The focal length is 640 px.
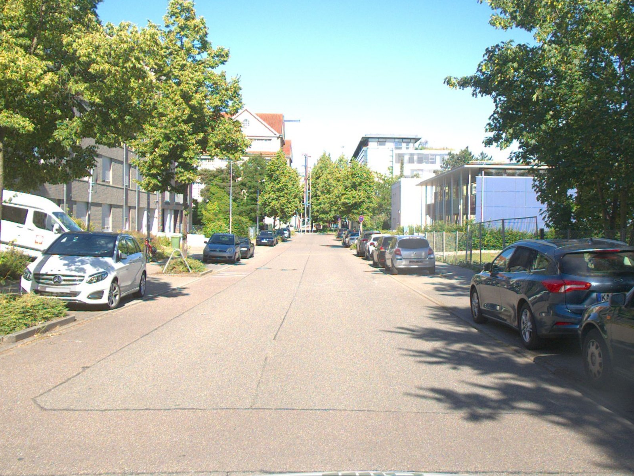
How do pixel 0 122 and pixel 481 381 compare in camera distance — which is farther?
pixel 0 122

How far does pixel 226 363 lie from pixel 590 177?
1275 centimetres

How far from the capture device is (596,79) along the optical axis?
1484 centimetres

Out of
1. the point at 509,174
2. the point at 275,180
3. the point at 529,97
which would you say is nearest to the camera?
the point at 529,97

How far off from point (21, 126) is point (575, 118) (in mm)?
12450

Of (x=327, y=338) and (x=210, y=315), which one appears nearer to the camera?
(x=327, y=338)

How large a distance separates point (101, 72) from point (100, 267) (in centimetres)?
500

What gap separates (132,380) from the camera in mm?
6959

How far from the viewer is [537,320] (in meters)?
8.71

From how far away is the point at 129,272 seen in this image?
14607 millimetres

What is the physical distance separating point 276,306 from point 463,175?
47046 mm

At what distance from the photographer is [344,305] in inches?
569

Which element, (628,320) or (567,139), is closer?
(628,320)

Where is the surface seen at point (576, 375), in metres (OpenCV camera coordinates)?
(2.95, 1.49, 7.19)

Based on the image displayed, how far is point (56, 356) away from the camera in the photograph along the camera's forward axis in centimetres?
859

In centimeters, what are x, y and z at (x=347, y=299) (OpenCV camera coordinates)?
(74, 143, 1564)

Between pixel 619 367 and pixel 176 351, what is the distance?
5.47m

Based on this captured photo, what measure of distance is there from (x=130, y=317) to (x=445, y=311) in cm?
638

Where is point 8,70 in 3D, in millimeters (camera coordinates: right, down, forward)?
(-4231, -2197, 8932)

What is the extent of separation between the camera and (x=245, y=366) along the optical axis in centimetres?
765

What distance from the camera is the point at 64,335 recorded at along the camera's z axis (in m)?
10.3

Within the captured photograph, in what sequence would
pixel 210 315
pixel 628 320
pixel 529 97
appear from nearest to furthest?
1. pixel 628 320
2. pixel 210 315
3. pixel 529 97

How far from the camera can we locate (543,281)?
8549 millimetres
